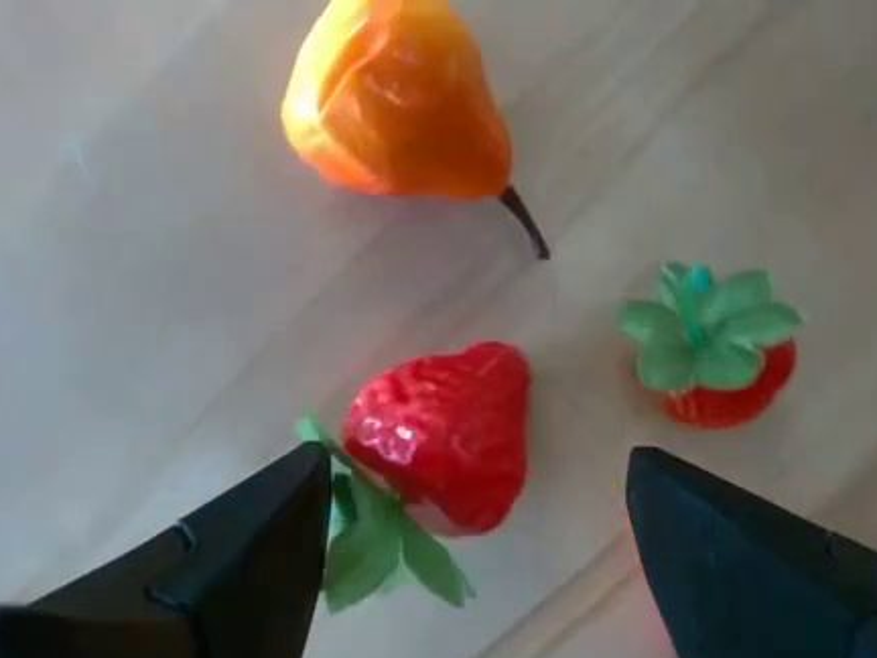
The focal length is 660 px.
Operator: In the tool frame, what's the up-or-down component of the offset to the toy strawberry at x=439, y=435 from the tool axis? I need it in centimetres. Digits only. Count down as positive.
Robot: -1.1
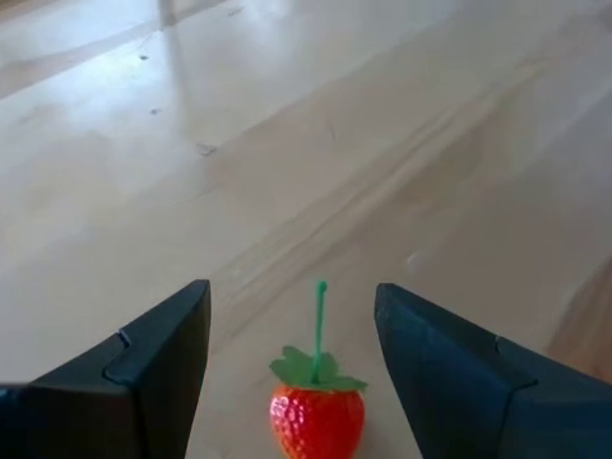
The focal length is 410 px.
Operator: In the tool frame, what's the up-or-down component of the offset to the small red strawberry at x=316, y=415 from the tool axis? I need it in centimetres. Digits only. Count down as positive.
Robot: +2.6
